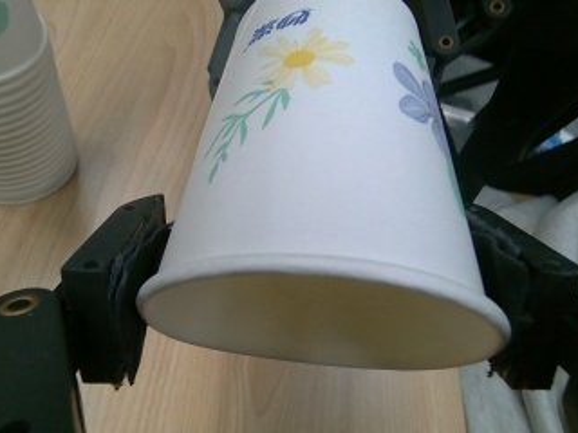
Say the depth of the cup at <327, 172>. Report lengths in centimetres.
6
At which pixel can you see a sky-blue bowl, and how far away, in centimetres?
sky-blue bowl not found
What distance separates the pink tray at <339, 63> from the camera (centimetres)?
no pink tray in this image
